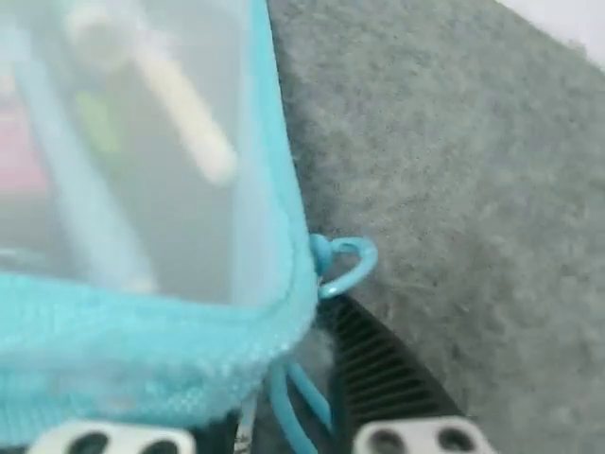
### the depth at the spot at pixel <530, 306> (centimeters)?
16.8 cm.

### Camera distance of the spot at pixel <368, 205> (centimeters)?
17.4 cm.

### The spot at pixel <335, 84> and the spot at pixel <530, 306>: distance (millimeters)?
129 mm.

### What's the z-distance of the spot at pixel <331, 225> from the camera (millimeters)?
165 mm.

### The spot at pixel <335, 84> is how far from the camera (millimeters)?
204 mm.

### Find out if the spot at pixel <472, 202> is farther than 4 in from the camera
Yes.

